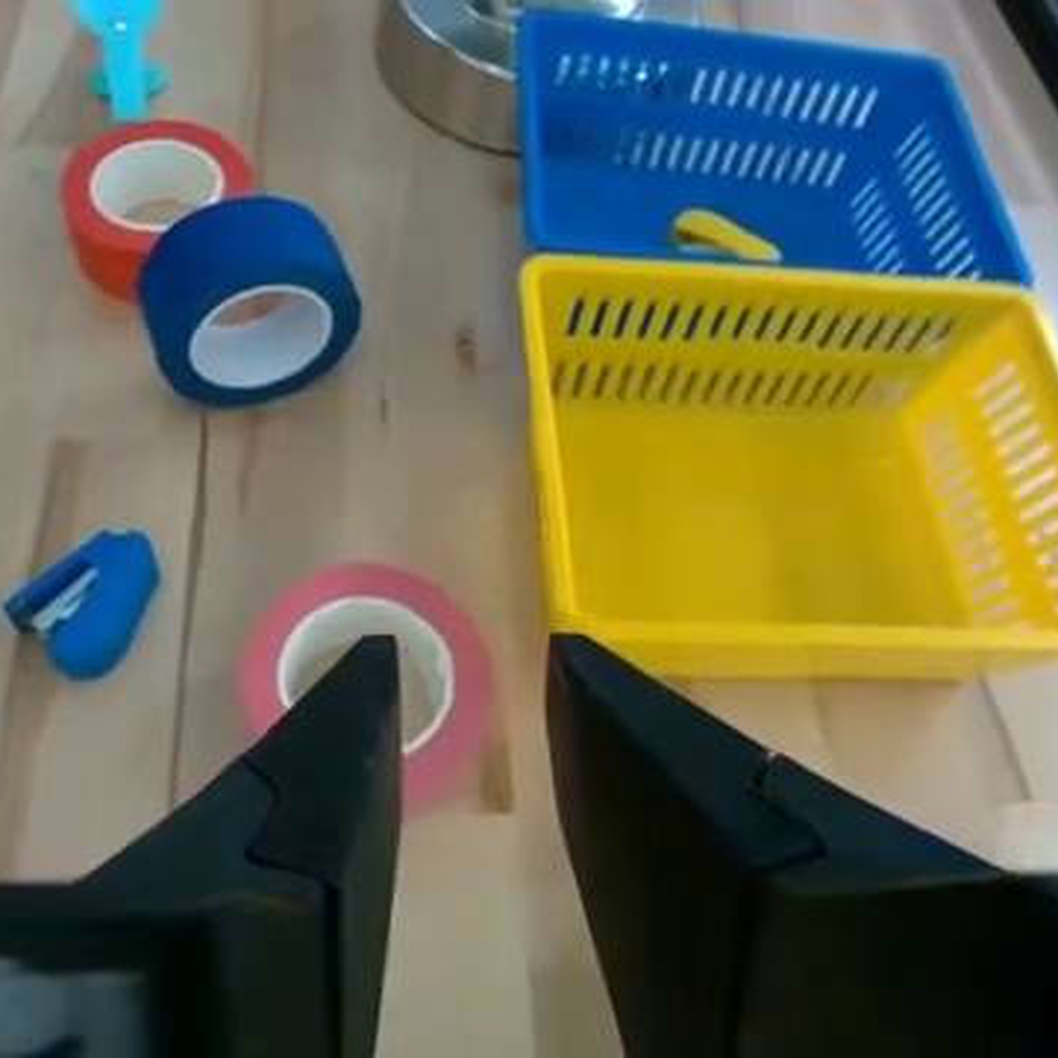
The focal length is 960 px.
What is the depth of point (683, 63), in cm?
33.7
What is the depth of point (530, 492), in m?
0.294
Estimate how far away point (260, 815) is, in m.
0.067
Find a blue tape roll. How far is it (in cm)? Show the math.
Location: (248, 251)
Endpoints: (147, 330), (344, 271)
Apparent size = √((344 − 147)² + (330 − 271)²) = 206 px
True size ≈ 5.7 cm
Distance from the camera = focal length × true size / apparent size = 960 × 5.7 / 206 = 26.6 cm
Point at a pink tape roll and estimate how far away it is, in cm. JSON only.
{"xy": [360, 601], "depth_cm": 24.3}
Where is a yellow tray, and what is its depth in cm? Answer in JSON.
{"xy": [830, 501], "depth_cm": 30.2}
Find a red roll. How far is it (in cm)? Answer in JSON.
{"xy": [157, 163], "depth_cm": 32.0}
